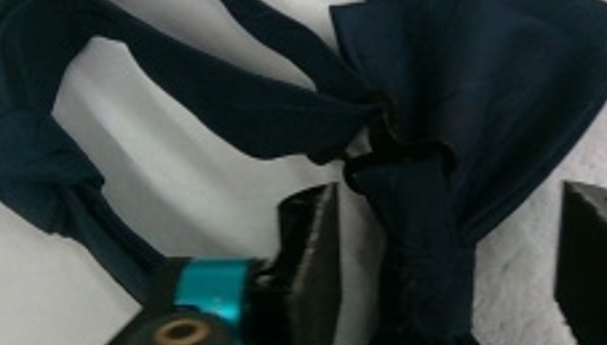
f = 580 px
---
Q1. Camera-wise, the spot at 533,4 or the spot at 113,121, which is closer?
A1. spot at 533,4

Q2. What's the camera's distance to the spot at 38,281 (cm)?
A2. 12.5

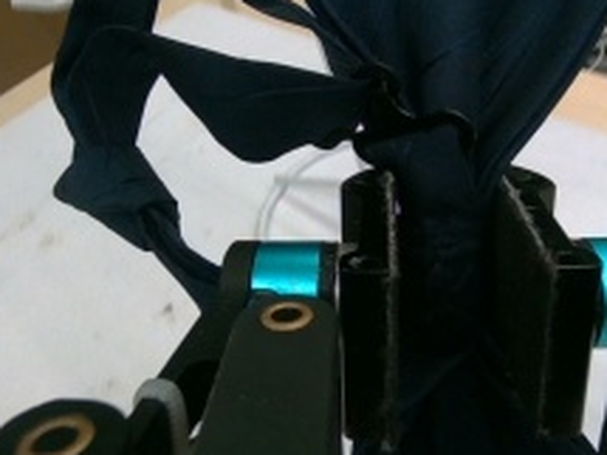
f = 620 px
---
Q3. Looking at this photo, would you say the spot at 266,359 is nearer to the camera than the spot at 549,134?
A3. Yes.

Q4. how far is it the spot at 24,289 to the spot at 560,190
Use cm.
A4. 34.0

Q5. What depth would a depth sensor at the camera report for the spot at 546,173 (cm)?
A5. 35.5

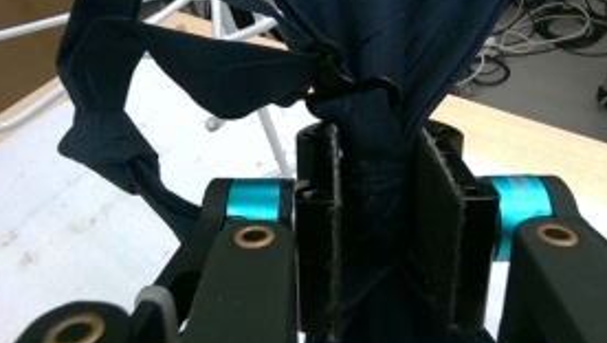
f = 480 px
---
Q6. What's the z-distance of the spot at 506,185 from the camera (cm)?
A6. 8.2

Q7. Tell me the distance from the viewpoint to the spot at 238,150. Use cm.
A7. 42.3

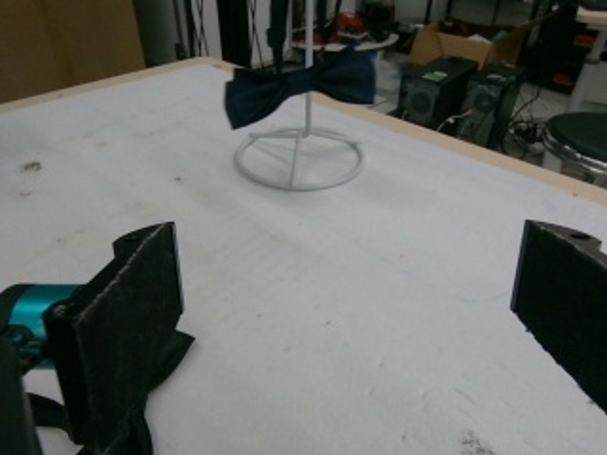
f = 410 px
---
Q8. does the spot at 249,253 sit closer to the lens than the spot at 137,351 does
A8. No.

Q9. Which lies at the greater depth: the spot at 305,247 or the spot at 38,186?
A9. spot at 38,186

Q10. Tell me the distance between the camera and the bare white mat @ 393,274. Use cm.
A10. 30.3

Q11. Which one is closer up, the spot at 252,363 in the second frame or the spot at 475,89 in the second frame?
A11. spot at 252,363 in the second frame

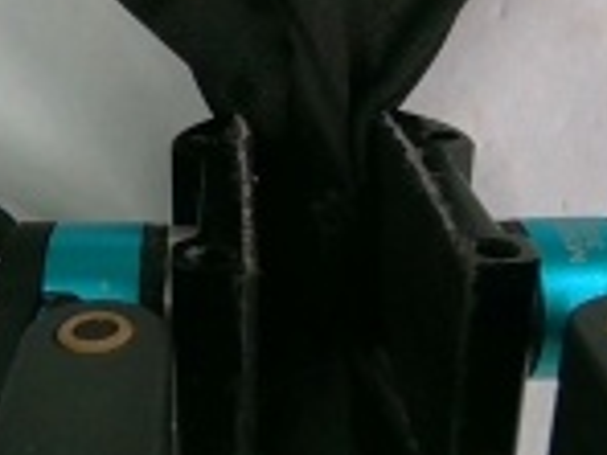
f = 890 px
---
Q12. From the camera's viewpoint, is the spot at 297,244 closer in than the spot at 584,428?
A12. No.

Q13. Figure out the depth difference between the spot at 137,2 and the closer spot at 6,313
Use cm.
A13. 2.0

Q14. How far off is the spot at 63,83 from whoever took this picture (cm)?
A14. 12.0

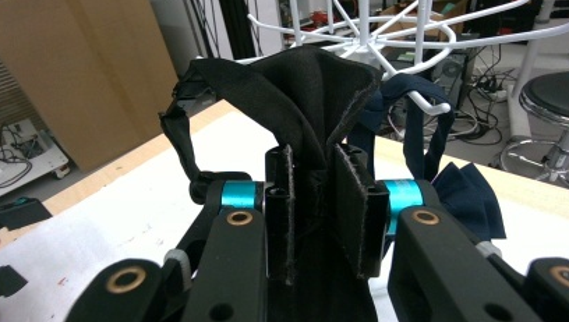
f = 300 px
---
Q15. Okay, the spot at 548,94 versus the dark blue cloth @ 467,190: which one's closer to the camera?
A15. dark blue cloth @ 467,190

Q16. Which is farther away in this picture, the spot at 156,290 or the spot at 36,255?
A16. spot at 36,255

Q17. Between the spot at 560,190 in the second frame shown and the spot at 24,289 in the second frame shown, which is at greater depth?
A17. spot at 24,289 in the second frame shown

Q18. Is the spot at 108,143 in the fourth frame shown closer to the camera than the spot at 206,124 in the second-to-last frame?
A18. No.

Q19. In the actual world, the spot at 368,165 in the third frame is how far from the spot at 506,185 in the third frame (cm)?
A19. 3.0

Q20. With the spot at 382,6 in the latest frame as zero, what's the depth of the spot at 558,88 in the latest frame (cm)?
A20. -196.1

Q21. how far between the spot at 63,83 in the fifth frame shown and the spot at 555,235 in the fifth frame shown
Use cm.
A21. 6.9

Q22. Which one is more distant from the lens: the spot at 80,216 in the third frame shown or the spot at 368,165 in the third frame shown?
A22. spot at 80,216 in the third frame shown

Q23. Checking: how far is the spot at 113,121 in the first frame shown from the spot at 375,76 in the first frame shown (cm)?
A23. 5.8

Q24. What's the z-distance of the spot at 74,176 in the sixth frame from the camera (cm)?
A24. 166.0

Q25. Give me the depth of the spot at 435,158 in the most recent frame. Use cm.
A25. 16.3

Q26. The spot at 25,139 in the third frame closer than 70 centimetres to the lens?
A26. Yes.

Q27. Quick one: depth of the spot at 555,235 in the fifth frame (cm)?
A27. 8.5

